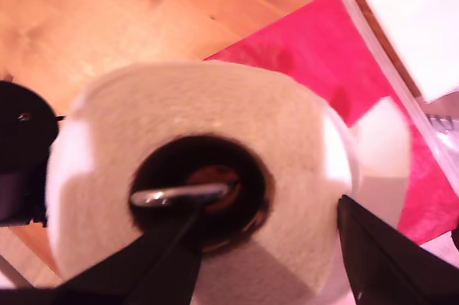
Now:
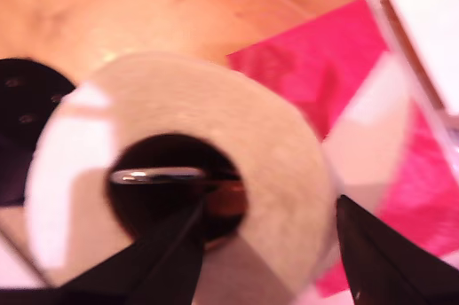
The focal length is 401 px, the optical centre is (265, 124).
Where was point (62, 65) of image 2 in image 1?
[42, 80]
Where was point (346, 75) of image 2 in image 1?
[323, 70]
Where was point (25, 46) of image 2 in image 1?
[3, 66]
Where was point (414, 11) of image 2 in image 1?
[383, 1]
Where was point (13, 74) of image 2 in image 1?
out of view
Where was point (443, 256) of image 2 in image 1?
[431, 241]
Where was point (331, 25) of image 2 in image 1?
[305, 20]
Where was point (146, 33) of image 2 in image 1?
[122, 42]
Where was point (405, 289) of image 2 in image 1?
on the gripper
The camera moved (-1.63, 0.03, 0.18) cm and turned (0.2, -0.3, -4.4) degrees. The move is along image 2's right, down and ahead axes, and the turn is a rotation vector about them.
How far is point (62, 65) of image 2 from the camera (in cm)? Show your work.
Match in image 1: (42, 80)
Lens distortion: small
Without the rotation = (42, 80) rotated by (-0.2, 0.3, 4.4) degrees = (49, 65)
Parallax in x = 49 - 62 = -13 px
Pixels from centre = 49 - 265 = -216 px
Depth = (focal length · move right - pixels from centre · move ahead) / parallax = (401 · (-1.63) - (-216) · 0.18) / (-13) = (-653.63 - (-38.88)) / (-13) = -614.75 / (-13) = 47.3 cm
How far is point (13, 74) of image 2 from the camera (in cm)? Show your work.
Match in image 1: out of view, so can't triangulate
Estimated depth ≈ 22.9 cm
